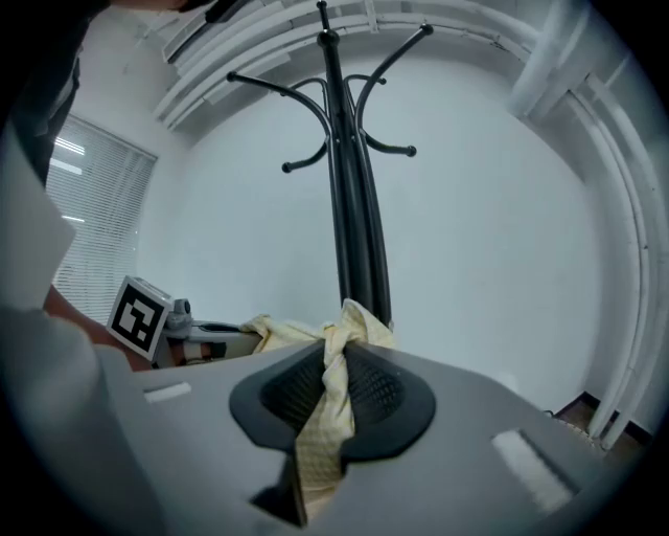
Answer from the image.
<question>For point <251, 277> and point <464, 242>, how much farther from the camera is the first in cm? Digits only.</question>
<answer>21.7</answer>
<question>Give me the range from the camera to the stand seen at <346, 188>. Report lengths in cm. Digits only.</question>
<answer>16.5</answer>
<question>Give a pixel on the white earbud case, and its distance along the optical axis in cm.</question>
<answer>not found</answer>
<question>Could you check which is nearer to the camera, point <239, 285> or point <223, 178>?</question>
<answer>point <239, 285></answer>
